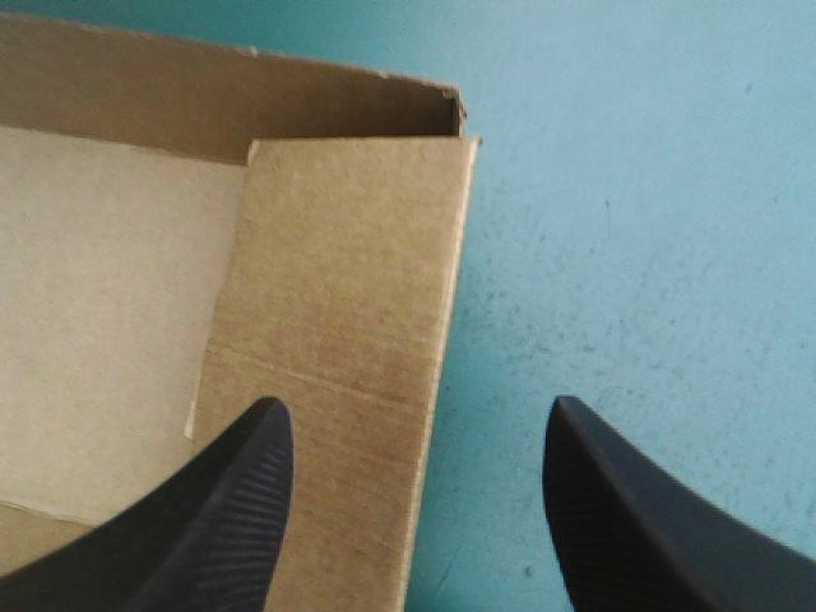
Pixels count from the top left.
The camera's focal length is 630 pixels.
> Is the box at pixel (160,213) less than 30 centimeters from where the fingers end? (Y/N)
Y
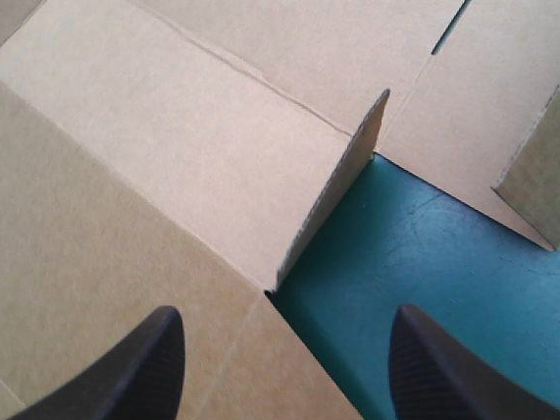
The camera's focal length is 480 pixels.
> Is the slit at pixel (440,43) less than 10 centimeters from where the fingers end? (Y/N)
N
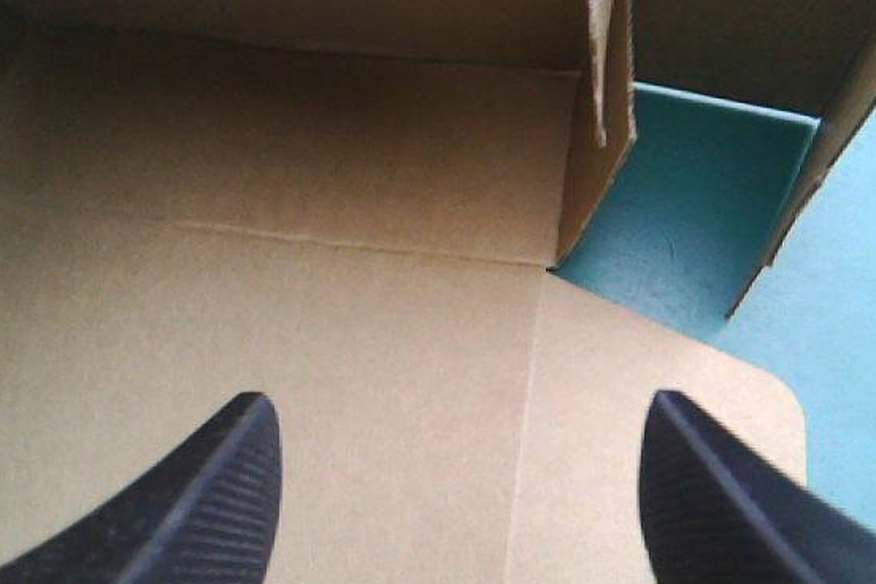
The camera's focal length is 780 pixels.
> Is the box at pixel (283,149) less than 45 centimeters from where the fingers end? (Y/N)
Y
